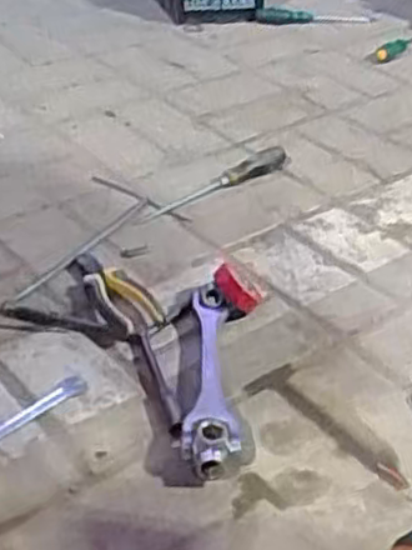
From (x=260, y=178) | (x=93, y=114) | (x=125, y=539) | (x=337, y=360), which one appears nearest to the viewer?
(x=125, y=539)

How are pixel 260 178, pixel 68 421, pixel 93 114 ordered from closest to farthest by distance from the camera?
pixel 68 421, pixel 260 178, pixel 93 114

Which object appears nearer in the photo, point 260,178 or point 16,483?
point 16,483

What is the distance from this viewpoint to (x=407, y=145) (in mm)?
1206

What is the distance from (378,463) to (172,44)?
0.964m

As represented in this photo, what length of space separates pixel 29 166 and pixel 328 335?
472 mm

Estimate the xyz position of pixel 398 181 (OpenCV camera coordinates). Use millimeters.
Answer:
(258, -124, 1127)

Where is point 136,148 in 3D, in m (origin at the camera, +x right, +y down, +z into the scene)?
(-0.093, -0.172, 1.167)

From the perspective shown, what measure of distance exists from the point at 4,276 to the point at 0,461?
0.249 metres

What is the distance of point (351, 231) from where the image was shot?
1.020 m

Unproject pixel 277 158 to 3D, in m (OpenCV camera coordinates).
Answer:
(0.096, -0.156, 1.138)

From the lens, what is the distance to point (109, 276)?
35.64 inches

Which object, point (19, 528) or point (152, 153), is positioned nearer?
point (19, 528)

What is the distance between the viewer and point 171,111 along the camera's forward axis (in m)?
1.262

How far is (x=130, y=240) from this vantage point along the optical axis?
98.6 cm

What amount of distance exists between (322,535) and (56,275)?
0.406 m

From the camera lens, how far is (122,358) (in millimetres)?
831

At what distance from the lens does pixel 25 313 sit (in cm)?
87.9

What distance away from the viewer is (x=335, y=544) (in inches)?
26.19

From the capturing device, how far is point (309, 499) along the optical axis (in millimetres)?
698

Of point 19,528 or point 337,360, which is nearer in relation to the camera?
point 19,528

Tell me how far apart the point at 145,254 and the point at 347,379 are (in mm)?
277

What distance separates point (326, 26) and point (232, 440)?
107.1 cm
